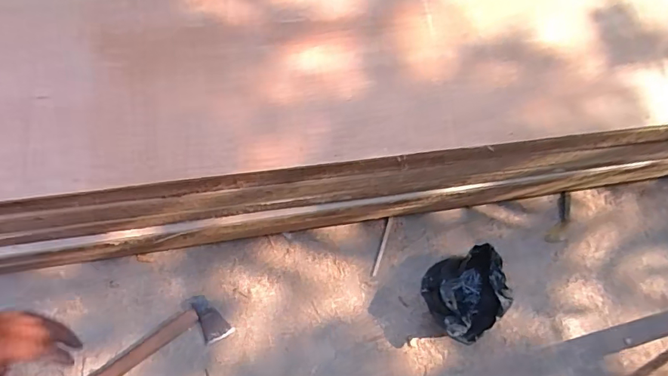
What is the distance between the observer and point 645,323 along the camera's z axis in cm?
108.2

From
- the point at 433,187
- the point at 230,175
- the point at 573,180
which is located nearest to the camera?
the point at 230,175

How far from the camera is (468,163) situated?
2.625 ft

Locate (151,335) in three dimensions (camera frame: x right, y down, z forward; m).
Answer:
(-0.377, 0.305, 0.970)

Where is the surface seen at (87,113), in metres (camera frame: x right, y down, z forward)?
(-0.375, -0.114, 0.716)

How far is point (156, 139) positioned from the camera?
71.0 cm

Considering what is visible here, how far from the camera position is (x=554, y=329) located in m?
1.068

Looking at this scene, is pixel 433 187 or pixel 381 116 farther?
pixel 433 187

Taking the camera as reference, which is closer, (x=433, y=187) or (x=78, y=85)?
(x=78, y=85)

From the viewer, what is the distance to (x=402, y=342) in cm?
102.6

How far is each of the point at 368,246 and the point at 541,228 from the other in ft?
1.367

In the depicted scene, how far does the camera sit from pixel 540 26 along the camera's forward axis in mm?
792

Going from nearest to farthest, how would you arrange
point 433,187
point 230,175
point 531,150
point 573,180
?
point 230,175, point 531,150, point 433,187, point 573,180

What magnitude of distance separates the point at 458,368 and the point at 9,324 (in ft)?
2.732

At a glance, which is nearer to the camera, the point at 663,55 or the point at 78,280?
the point at 663,55

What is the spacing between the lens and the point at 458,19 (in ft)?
2.589

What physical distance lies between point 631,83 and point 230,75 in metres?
0.633

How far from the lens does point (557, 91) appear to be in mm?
763

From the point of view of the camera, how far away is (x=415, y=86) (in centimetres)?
75.5

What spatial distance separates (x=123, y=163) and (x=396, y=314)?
0.643 m

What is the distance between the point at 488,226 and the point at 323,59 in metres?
0.593

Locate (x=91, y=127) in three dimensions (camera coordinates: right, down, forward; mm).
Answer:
(-368, -91, 712)

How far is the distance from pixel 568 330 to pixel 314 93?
0.788 metres
